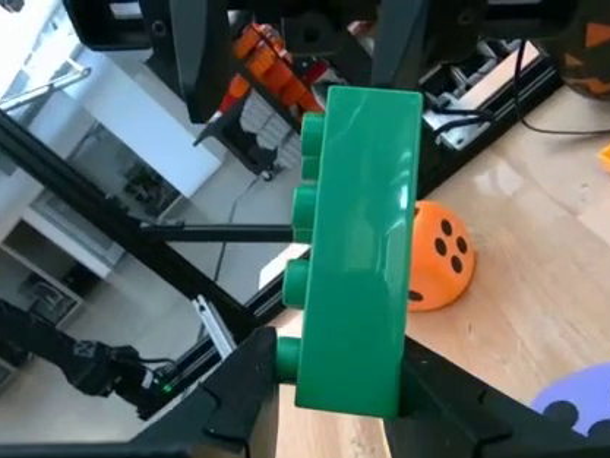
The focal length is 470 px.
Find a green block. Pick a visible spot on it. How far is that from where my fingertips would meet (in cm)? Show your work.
Where the fingertips would meet: pixel (325, 346), depth ≈ 10.9 cm
Green block: pixel (360, 141), depth ≈ 9.3 cm
Ahead = object depth - fingertip depth = 9.3 - 10.9 = -1.6 cm
Right of the fingertips ≈ 0.5 cm
Down from the fingertips ≈ -4.3 cm
Total distance = sqrt(ahead^2 + right^2 + down^2) = sqrt((-1.6)^2 + 0.5^2 + (-4.3)^2) = 4.6 cm
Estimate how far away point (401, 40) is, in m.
0.108
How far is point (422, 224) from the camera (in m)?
0.427
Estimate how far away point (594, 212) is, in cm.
39.0
